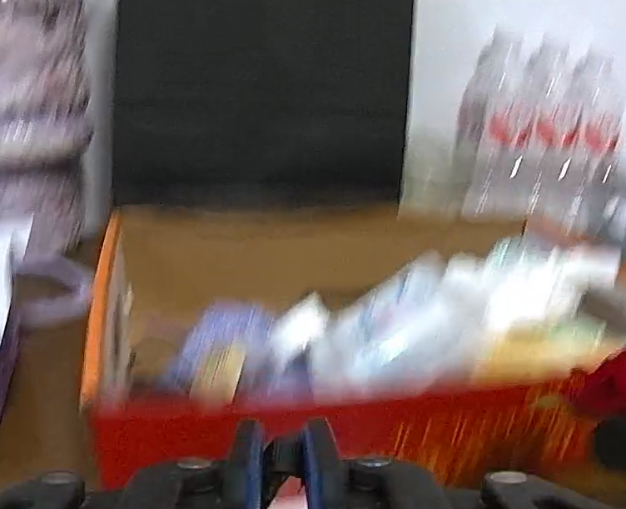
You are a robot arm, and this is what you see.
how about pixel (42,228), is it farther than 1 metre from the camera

No

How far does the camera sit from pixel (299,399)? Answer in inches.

Roughly 8.9 inches from the viewpoint.

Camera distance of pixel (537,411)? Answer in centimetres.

It's roughly 26.3 centimetres from the lens.

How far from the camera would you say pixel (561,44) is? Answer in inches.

24.7 inches, roughly.

